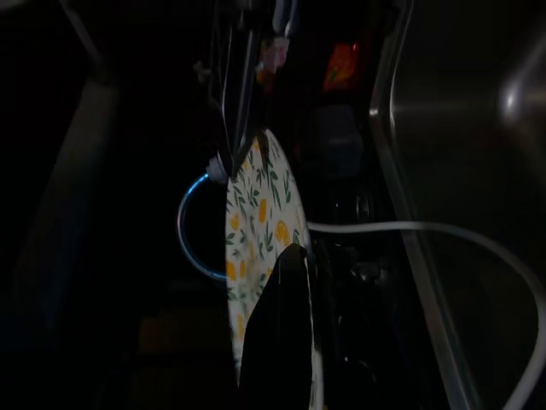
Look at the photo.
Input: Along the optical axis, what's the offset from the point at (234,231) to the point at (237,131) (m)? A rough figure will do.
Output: -0.09
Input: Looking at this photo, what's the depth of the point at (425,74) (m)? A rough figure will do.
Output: 0.49
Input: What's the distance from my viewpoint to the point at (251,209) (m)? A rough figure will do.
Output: 0.19
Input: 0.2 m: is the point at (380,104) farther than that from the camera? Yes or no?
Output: Yes.
